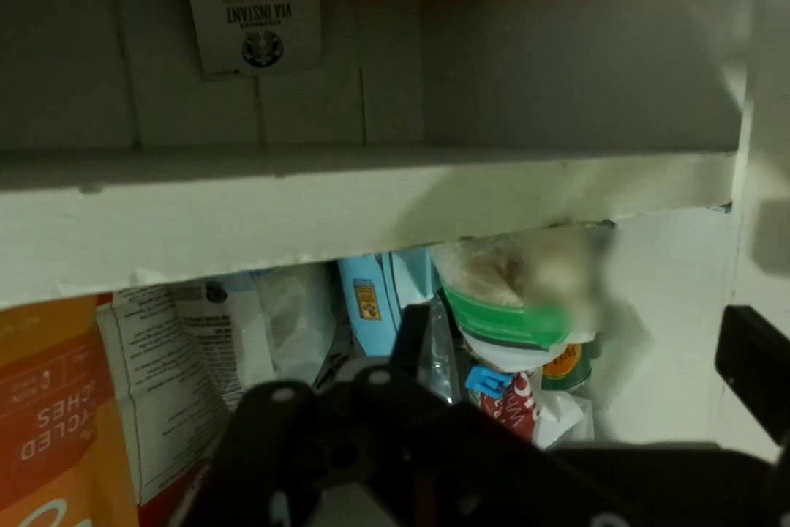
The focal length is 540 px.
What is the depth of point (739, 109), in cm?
23.5
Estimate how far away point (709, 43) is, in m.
0.245
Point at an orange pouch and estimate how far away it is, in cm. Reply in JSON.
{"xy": [58, 424], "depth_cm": 15.7}
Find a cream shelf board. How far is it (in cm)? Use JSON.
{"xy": [350, 201], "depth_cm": 13.2}
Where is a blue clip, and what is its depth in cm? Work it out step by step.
Location: (488, 381)
Opposite edges: (467, 374), (506, 387)
Apparent size = sqrt((506 - 467)^2 + (387 - 374)^2) = 41 px
Physical size ≈ 1.7 cm
Distance = focal length * physical size / apparent size = 540 * 1.7 / 41 = 22.4 cm
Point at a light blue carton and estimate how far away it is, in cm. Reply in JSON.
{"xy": [372, 293], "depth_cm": 23.8}
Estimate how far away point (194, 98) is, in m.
0.367
